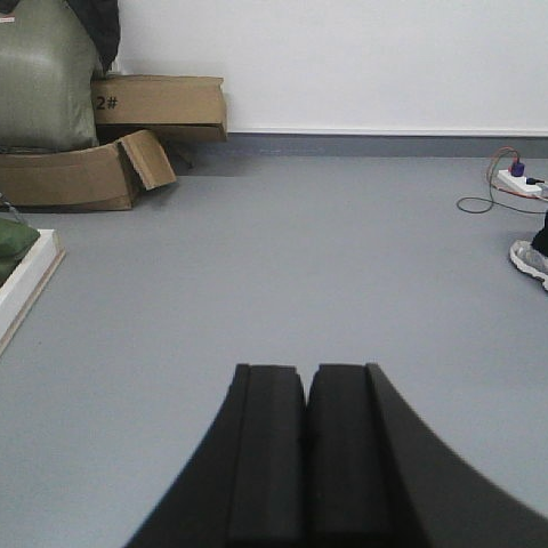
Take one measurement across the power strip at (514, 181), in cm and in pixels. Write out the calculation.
Physical size ≈ 18.7 cm
Opposite edges: (498, 176), (541, 191)
Apparent size = √((541 - 498)² + (191 - 176)²) = 46 px
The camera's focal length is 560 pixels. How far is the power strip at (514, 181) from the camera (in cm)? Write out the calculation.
Distance from the camera = focal length × physical size / apparent size = 560 × 18.7 / 46 = 227.7 cm
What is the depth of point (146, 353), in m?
1.469
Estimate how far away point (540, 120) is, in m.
2.570
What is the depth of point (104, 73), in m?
2.263
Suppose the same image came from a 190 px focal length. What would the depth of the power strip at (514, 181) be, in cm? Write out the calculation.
Distance from the camera = focal length × physical size / apparent size = 190 × 18.7 / 46 = 77.2 cm
